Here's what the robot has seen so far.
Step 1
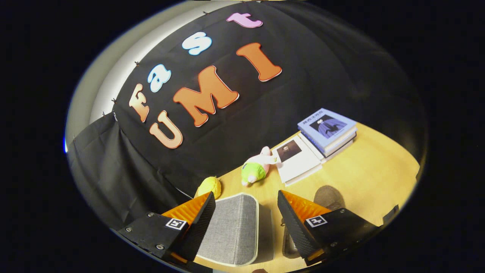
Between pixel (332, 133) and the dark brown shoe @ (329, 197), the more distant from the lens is pixel (332, 133).
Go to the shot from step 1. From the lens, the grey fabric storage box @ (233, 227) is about 21.5 cm away.
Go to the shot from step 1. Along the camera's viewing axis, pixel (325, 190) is 25.7 cm out.
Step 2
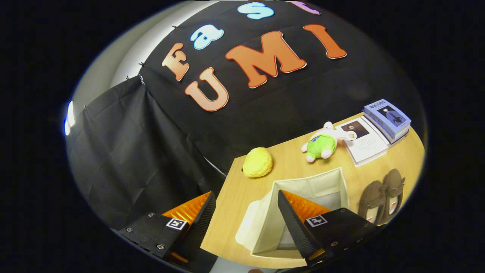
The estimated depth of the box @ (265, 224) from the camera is 21.2 cm.
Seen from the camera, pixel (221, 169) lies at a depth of 124.4 cm.
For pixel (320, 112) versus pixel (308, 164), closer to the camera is pixel (308, 164).
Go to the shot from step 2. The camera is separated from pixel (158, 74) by 69.1 cm.
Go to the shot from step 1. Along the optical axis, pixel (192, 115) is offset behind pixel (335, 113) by 32.5 cm.
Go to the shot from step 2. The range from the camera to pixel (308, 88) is 56.3 cm.
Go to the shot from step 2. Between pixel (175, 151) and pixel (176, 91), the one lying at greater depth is pixel (175, 151).
